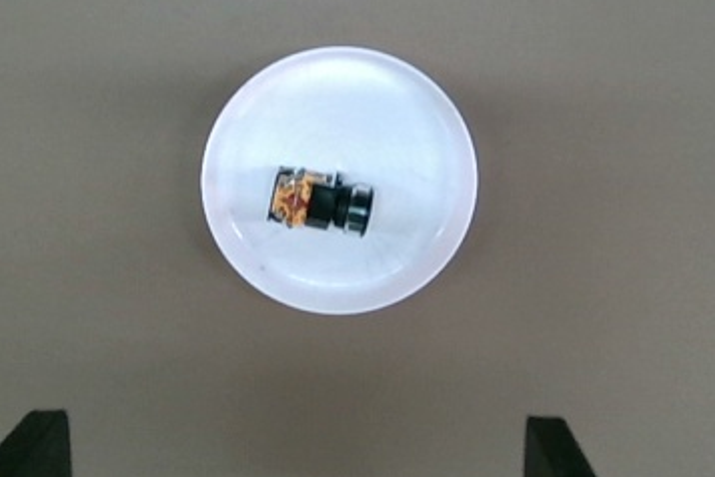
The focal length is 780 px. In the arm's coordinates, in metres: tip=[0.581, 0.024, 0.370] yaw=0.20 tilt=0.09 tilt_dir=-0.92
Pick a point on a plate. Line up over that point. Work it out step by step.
Plate: at (411, 99)
Spot straight below the gripper: (312, 136)
Offset right in the image ≈ 0.065 m
Offset up in the image ≈ 0.025 m
Image right, in the arm's axes = (cos(yaw), sin(yaw)) = (cos(0.20), sin(0.20)) = (0.980, 0.199)
Image up, in the arm's axes = (-sin(yaw), cos(yaw)) = (-0.199, 0.980)
Move = offset right × image right + offset up × image up = 0.065 × (0.980, 0.199) + 0.025 × (-0.199, 0.980) = (0.059, 0.037) m
New position = tip + move = (0.581, 0.024) + (0.059, 0.037) = (0.640, 0.061) m
Distance to move = √(0.059² + 0.037²) = 0.070 m
Lined up before the move (within 0.02 m)? 0.070 ≥ 0.02, so no
